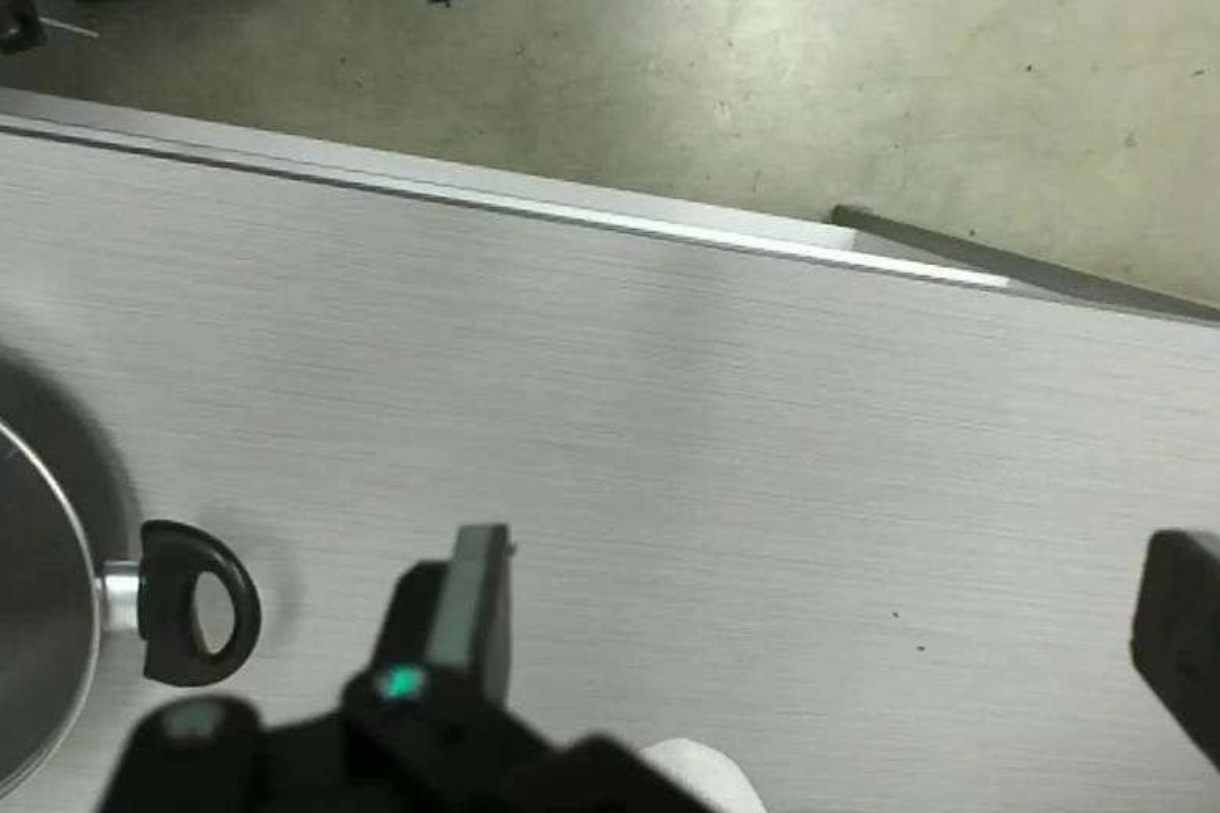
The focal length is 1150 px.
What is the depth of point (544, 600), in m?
0.673
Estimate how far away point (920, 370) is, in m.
0.667
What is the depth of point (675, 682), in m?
0.700
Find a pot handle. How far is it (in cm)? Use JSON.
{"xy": [187, 556], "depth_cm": 51.6}
